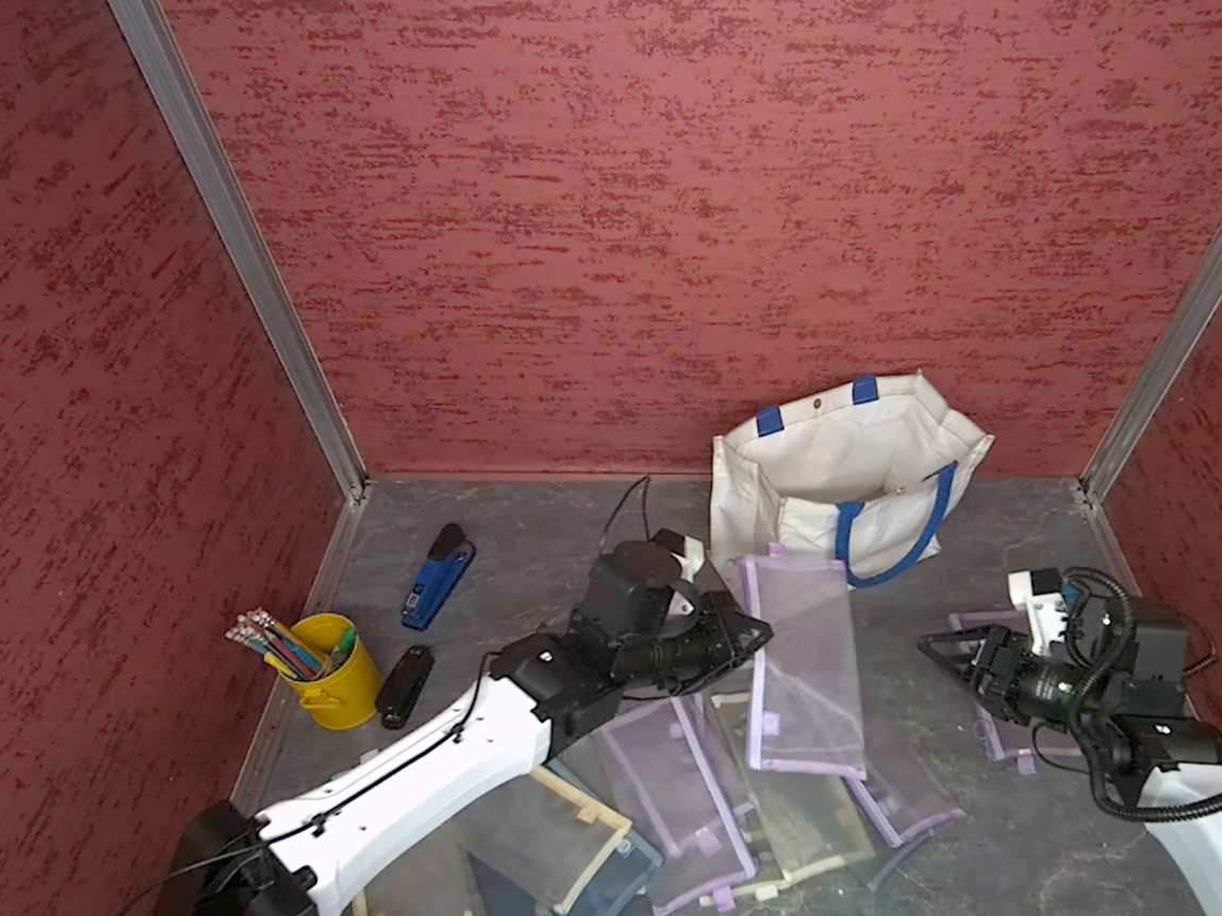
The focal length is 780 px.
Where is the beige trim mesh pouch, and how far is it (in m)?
(568, 838), 0.848 m
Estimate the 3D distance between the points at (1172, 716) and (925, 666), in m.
0.41
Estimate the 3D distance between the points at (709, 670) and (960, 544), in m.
0.61
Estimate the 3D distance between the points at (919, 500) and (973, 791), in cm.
36.3
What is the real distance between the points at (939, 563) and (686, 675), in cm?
59.3
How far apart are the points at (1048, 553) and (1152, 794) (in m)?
0.65
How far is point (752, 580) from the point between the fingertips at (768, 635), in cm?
5.9
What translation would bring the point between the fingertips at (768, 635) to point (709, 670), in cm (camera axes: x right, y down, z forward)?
-6.0, 2.3, -8.0
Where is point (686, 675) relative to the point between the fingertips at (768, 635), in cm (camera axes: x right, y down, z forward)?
-7.9, 2.6, -8.6
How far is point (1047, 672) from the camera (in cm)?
70.1
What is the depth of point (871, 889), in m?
0.82
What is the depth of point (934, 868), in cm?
85.8
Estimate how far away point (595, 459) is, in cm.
123.7
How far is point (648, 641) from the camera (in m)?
0.64
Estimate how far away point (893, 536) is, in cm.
102.2
